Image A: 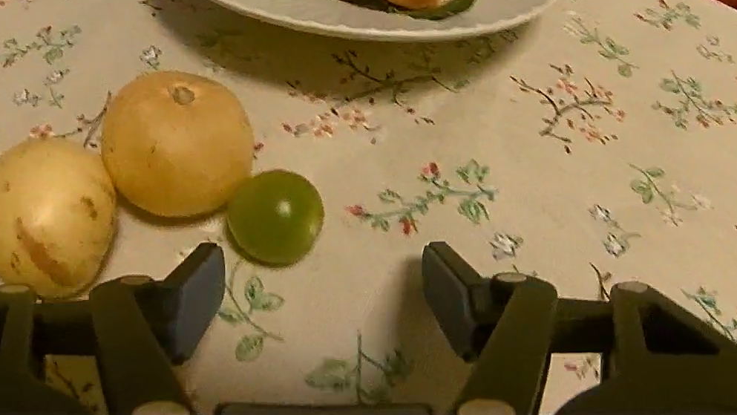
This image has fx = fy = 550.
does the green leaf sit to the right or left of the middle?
left
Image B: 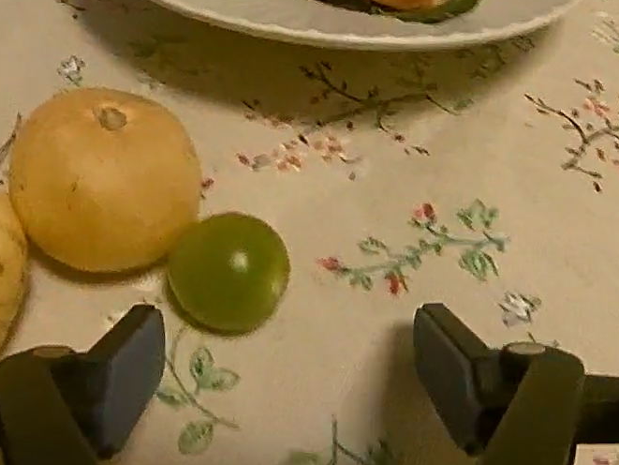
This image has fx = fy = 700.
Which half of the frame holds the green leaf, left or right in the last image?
left
